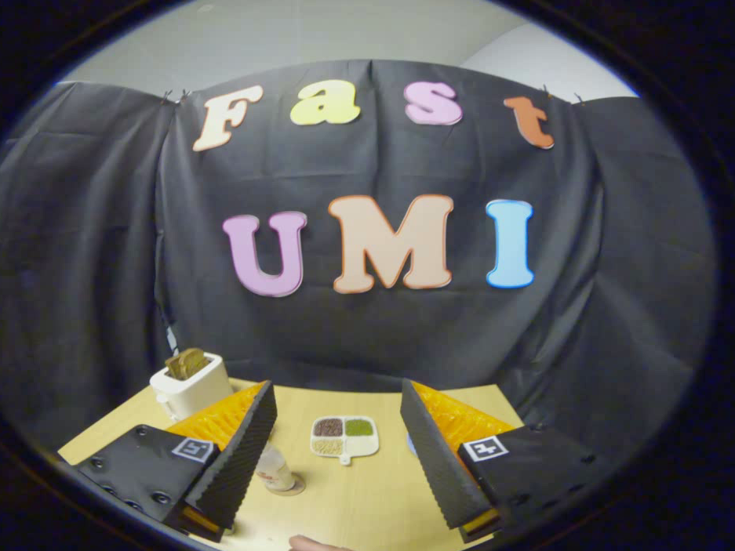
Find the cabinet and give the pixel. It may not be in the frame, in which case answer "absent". absent
Compute the norm of the vector from the surface at x=441, y=106 to the surface at x=468, y=398. Use millimeters. Number only. 1001
how far is the surface at x=545, y=313 from the surface at x=379, y=170 in real life
Use millimeters. Number only. 732
Find a white divided dish. Give the pixel, then the depth in millimeters. It may not be in the frame, in which case answer "absent". x=345, y=437, 462 mm
